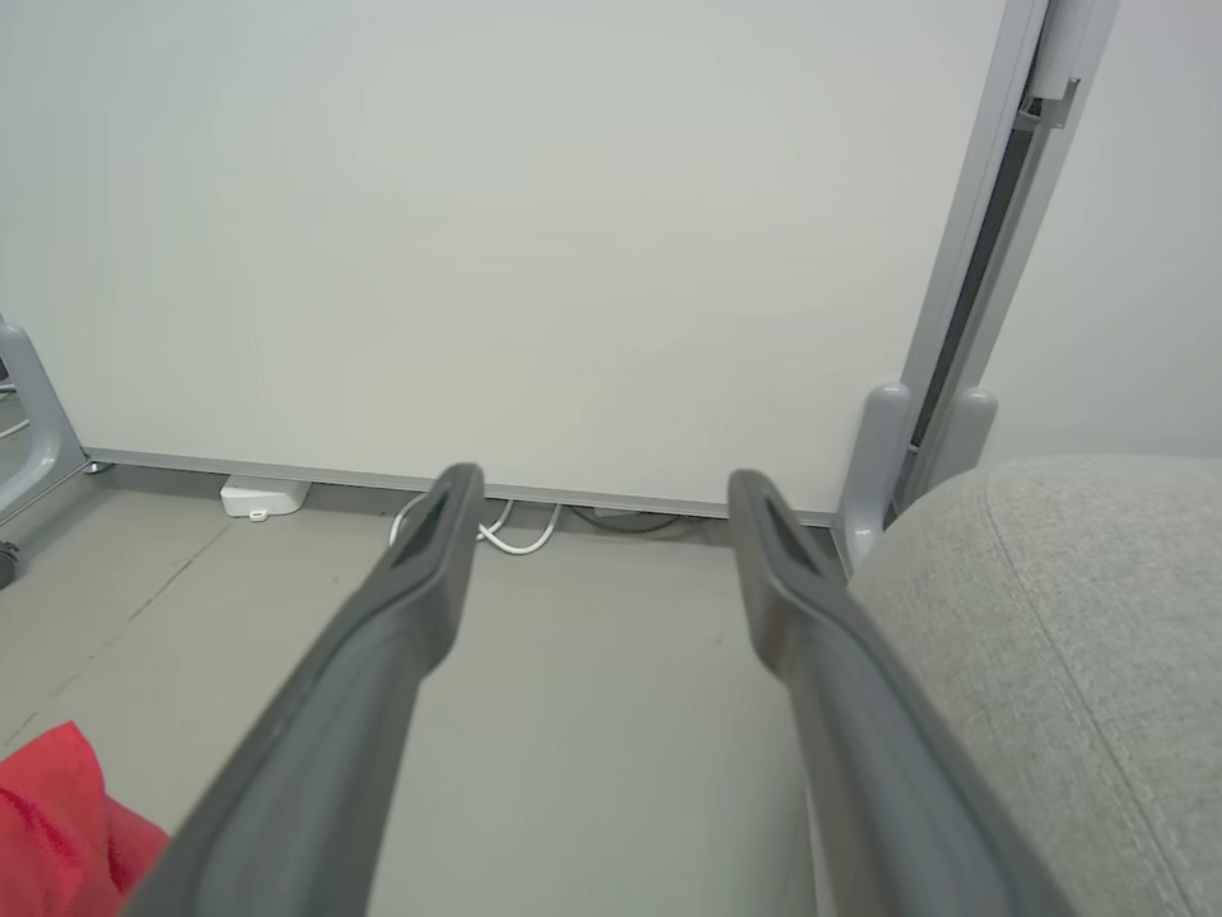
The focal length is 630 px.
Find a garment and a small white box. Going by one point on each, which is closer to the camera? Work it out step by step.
Garment: at (35, 848), depth ≈ 19.1 cm
Small white box: at (261, 498), depth ≈ 78.0 cm
Depths: 19.1 < 78.0
Closer: garment
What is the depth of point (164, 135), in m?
0.546
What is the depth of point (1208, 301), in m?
0.516
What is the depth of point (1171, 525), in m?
0.248
